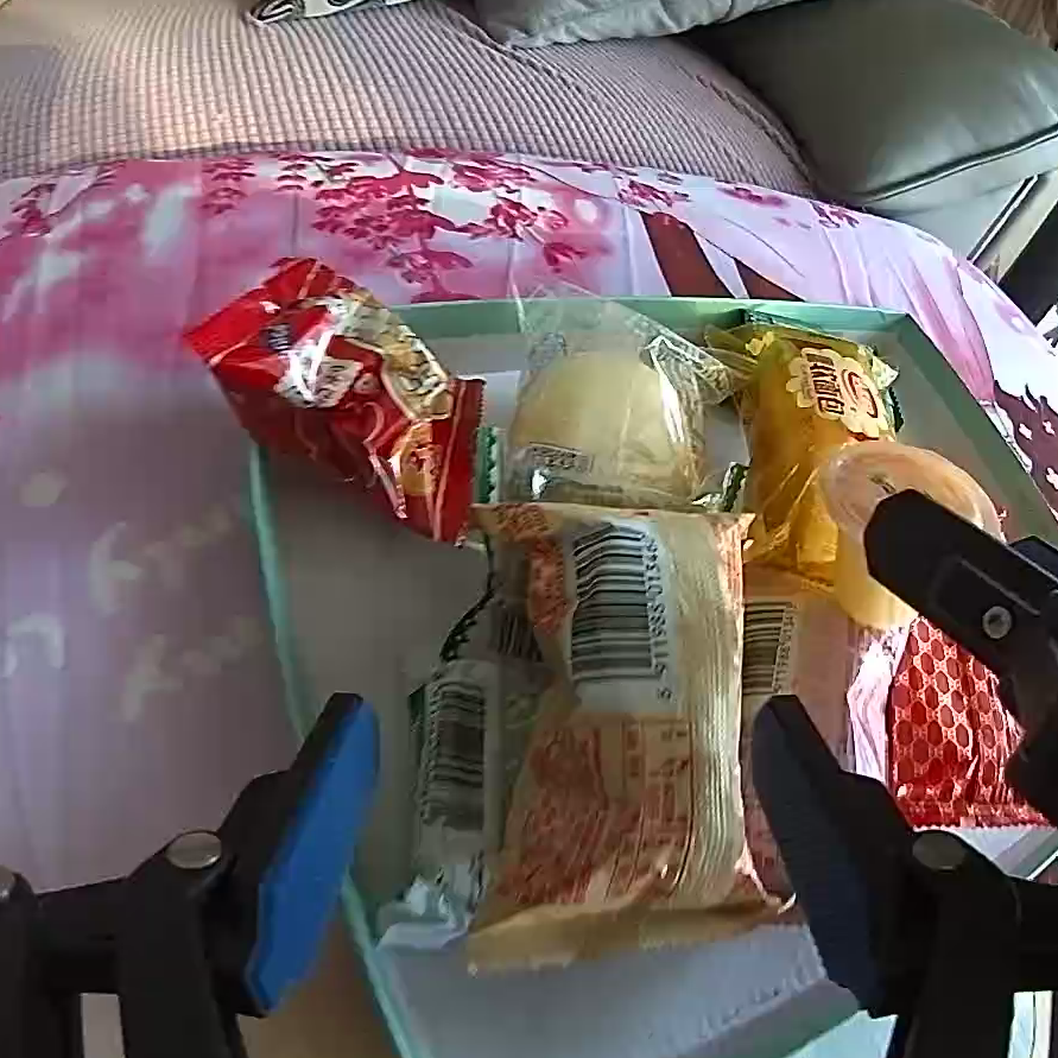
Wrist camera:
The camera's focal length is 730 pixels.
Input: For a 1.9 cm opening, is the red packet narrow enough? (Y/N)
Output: N
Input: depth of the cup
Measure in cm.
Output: 12.8
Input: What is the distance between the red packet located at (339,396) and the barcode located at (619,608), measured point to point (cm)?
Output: 8.8
